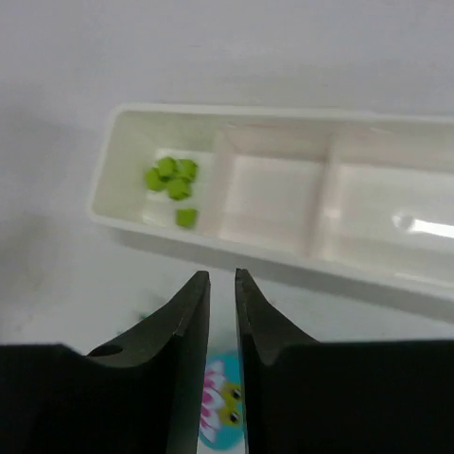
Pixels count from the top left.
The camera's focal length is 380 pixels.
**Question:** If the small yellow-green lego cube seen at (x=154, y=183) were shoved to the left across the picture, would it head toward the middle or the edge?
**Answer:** the edge

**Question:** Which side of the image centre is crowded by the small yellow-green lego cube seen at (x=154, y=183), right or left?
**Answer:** left

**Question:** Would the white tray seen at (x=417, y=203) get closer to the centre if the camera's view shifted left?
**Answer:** no

